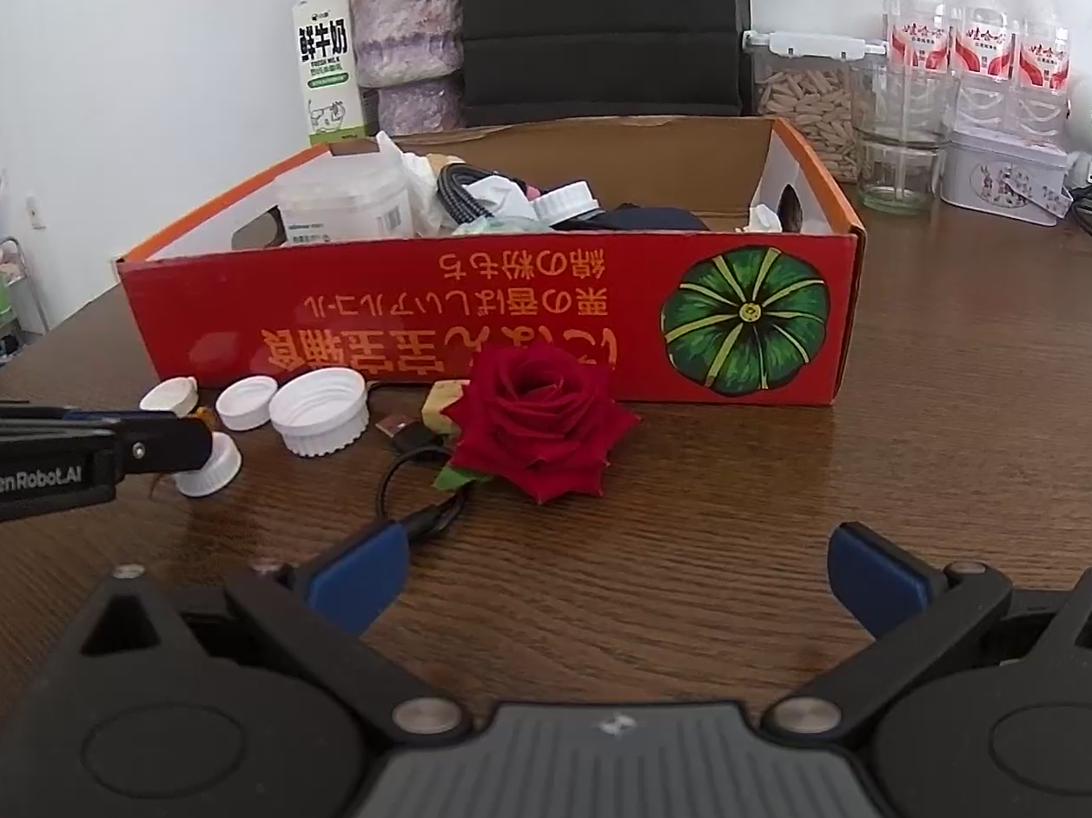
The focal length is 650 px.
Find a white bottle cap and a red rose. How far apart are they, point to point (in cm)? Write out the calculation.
White bottle cap: pixel (208, 465), depth ≈ 20.8 cm
Red rose: pixel (543, 419), depth ≈ 19.4 cm
Difference in the image plane ≈ 13.5 cm
Depth difference = 20.8 − 19.4 = 1.4 cm
Straight-line distance = √(difference in the image plane² + depth difference²) = √(13.5² + 1.4²) = 13.6 cm
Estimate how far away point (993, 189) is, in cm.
44.7
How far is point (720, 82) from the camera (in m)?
0.490
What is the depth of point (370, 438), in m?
0.238
